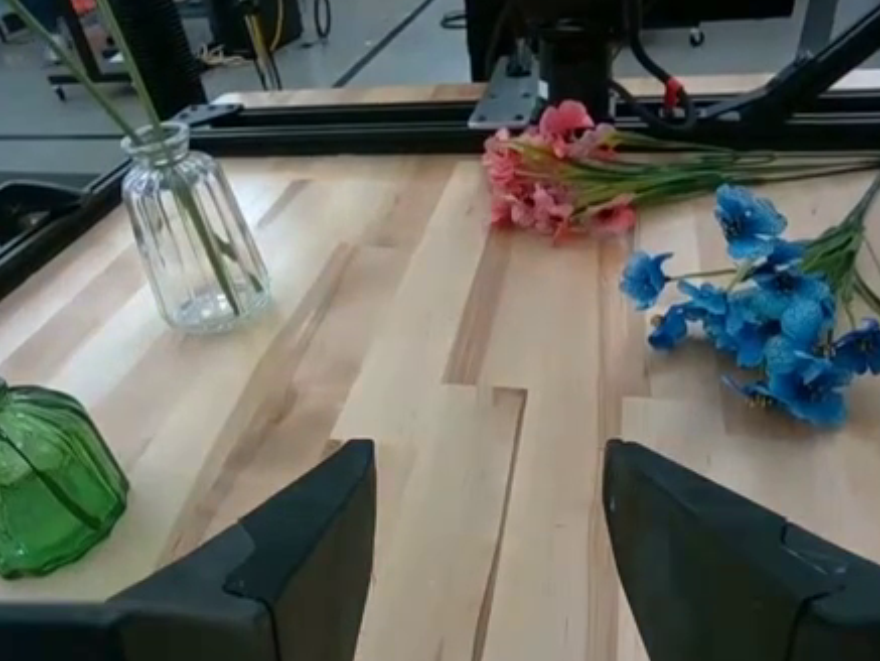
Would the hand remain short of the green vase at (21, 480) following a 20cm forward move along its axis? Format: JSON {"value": false}
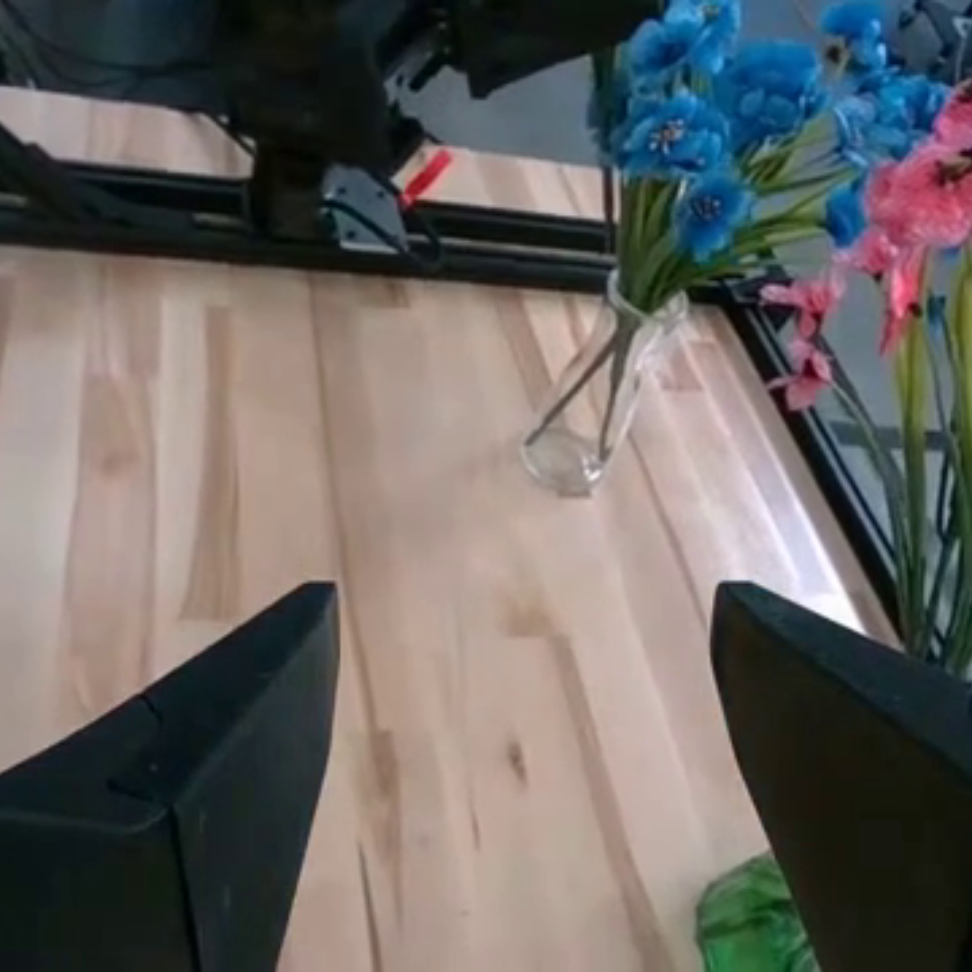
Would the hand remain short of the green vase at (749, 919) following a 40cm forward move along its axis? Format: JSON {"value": false}
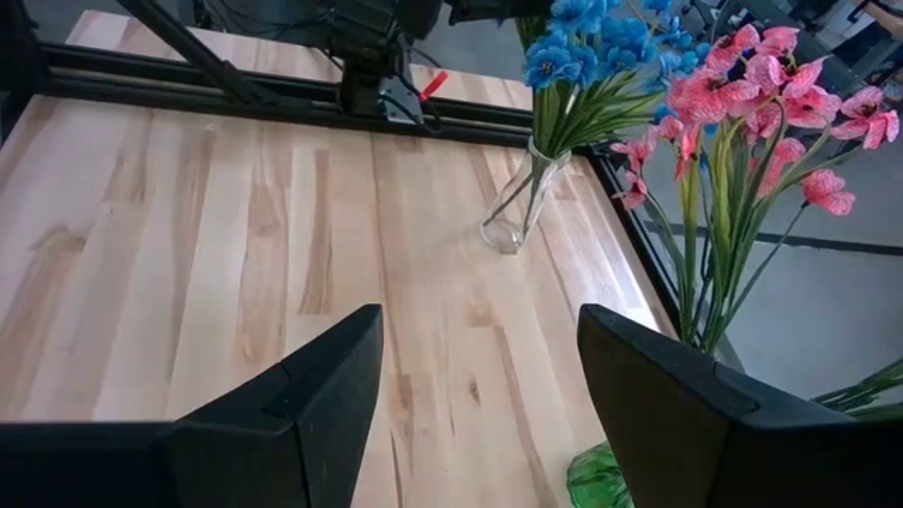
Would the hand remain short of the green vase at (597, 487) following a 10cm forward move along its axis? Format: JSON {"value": true}
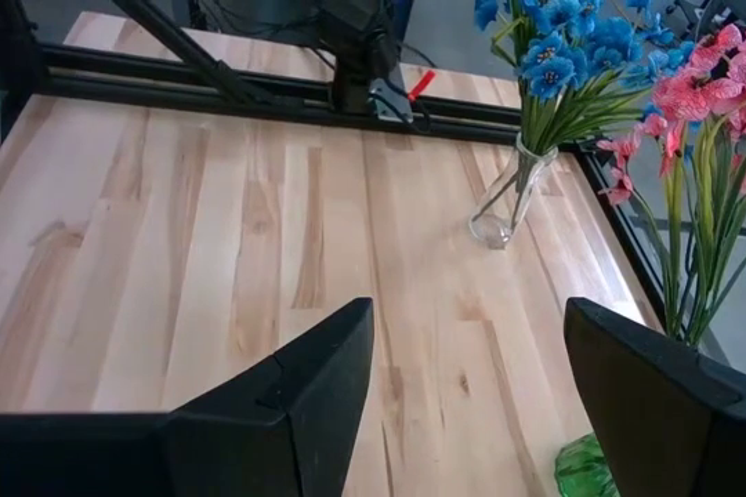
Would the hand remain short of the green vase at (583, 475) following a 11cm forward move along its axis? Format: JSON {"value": true}
